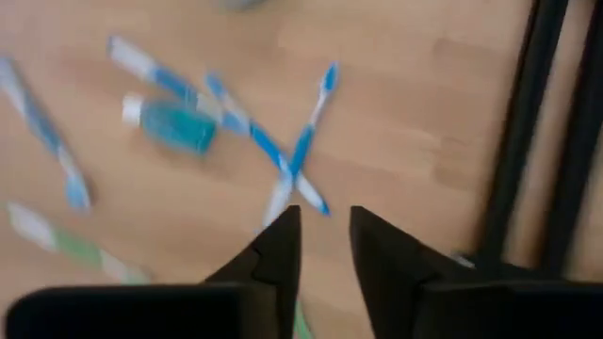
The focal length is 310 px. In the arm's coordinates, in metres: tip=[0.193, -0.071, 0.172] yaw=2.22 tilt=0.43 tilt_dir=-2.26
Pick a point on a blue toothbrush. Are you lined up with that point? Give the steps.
Blue toothbrush: pixel (22, 98)
Where the gripper would land: (332, 196)
Offset right in the picture ≈ -0.335 m
Offset up in the picture ≈ 0.105 m
Picture right, in the arm's axes = (cos(yaw), sin(yaw)) = (cos(2.22), sin(2.22)) = (-0.605, 0.797)
Picture up, in the arm's axes = (-sin(yaw), cos(yaw)) = (-0.797, -0.605)
Move = offset right × picture right + offset up × picture up = -0.335 × (-0.605, 0.797) + 0.105 × (-0.797, -0.605) = (0.119, -0.331) m
Target = tip + move = (0.193, -0.071) + (0.119, -0.331) = (0.312, -0.402) m
Distance to move = √(0.119² + (-0.331)²) = 0.352 m
Lined up (within 0.02 m)? 0.352 ≥ 0.02, so no
